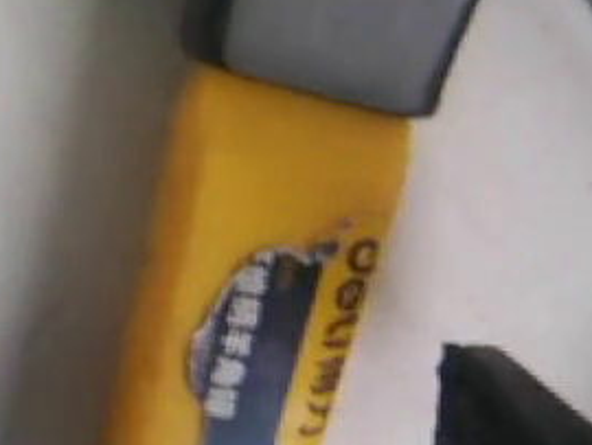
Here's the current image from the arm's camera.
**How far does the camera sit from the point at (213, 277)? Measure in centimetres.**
10.8 cm

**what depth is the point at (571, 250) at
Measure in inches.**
5.3 in

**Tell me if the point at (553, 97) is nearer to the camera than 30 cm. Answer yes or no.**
yes

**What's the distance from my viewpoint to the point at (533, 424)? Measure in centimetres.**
10.1 cm

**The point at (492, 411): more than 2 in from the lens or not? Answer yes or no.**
yes

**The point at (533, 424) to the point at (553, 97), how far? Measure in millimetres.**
43 mm

